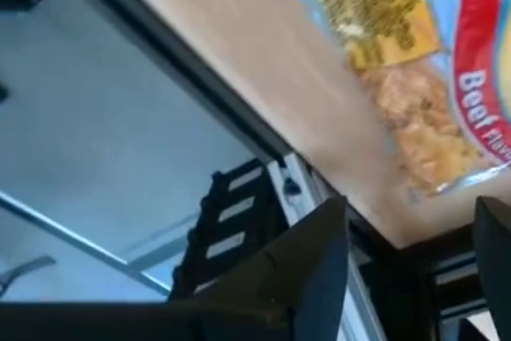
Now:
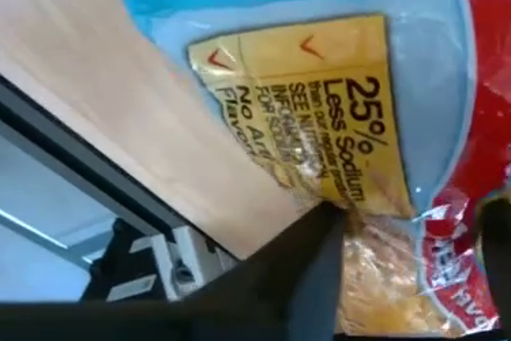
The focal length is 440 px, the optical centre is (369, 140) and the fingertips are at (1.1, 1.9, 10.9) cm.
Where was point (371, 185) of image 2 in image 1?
[416, 31]
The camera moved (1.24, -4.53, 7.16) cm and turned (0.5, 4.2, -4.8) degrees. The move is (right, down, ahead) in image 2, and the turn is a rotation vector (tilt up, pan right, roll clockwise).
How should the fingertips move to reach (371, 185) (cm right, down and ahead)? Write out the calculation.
Same point in image 1: (416, 31)
Lens distortion: small
With the camera's turn undone = (416, 31) rotated by (-0.5, -4.2, 4.8) degrees = (392, 39)
Parallax in y = 39 - 185 = -146 px
Pixels from centre = 39 - 140 = -101 px
Depth = (focal length * move down - pixels from centre * move ahead) / parallax = (440 * (-4.53) - (-101) * 7.16) / (-146) = (-1993.2 - (-723.16)) / (-146) = -1270.04 / (-146) = 8.7 cm
Right of the camera = (x - centre x) * depth / focal length = (371 - 369) * 8.7 / 440 = 0.0 cm
Down from the camera = (y - centre y) * depth / focal length = (185 - 140) * 8.7 / 440 = 0.9 cm
From the fingertips = (right, down, depth) - fingertips = (0.0, 0.9, 8.7) - (1.1, 1.9, 10.9) = (-1.1, -1.0, -2.2) cm
If I closed now, would that point be between the fingertips? maybe
